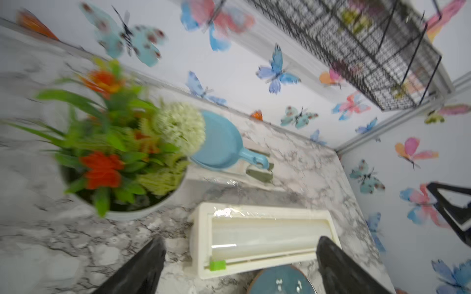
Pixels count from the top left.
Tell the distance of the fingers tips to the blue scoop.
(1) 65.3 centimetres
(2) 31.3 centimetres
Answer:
(2)
